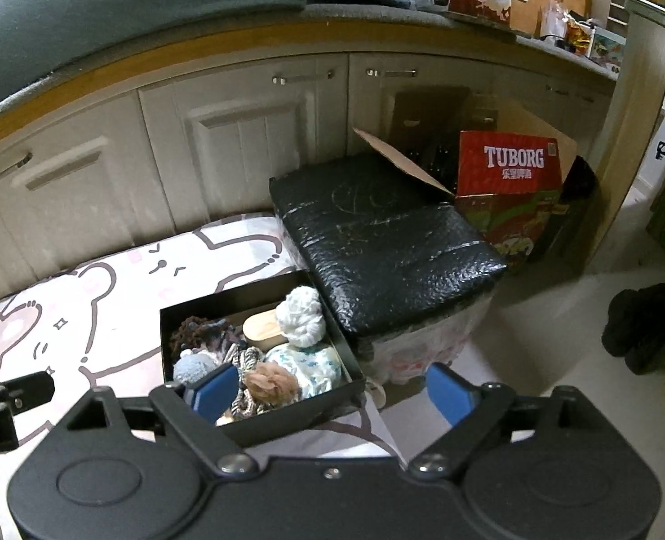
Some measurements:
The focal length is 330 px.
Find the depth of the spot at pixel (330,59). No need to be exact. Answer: 19 in.
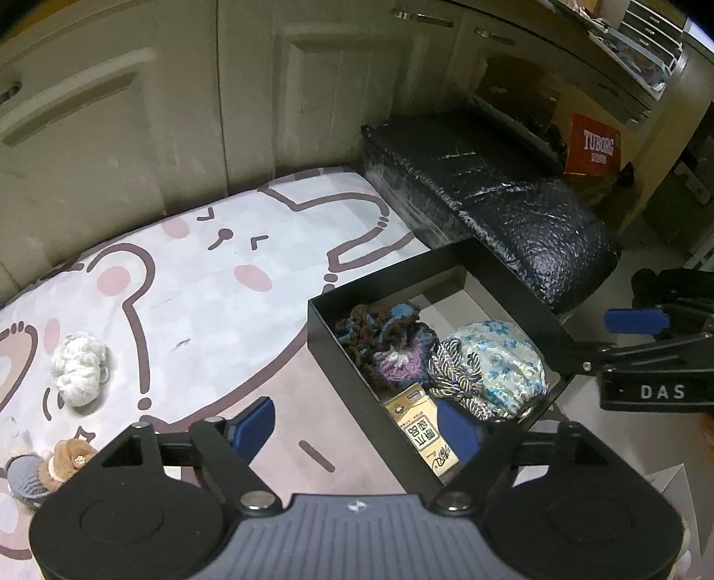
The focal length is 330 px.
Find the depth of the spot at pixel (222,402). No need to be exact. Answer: 11 in.
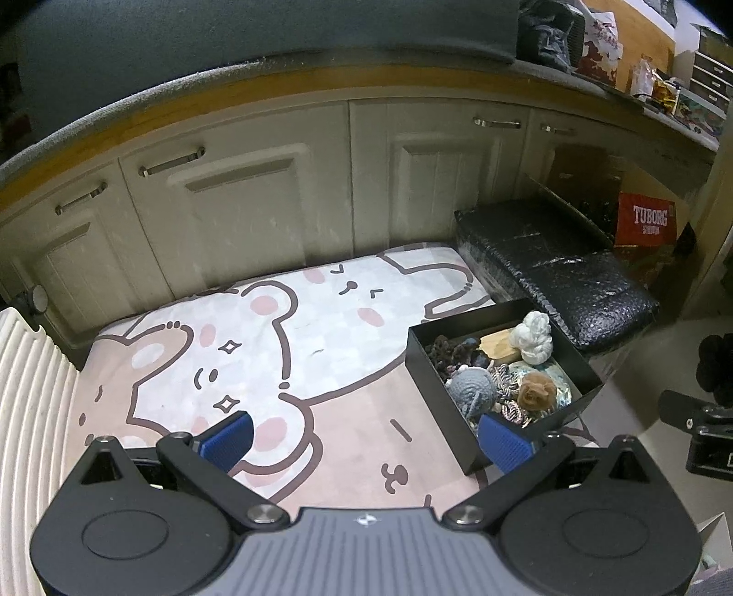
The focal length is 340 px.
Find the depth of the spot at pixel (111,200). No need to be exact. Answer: 14 in.
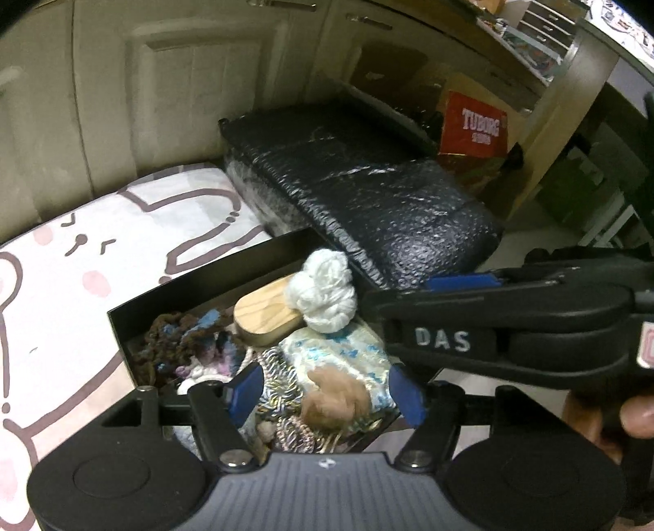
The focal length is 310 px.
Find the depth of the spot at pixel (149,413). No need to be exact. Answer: 3 in.
